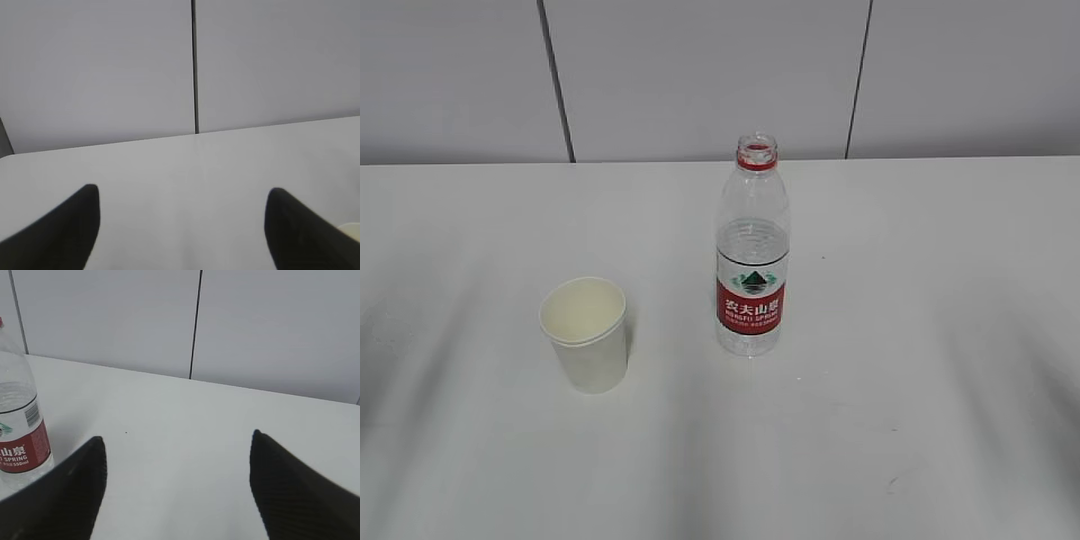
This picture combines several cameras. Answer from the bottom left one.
Measured from the fingertips, the bottle at (20, 422) is 24.9 centimeters away.
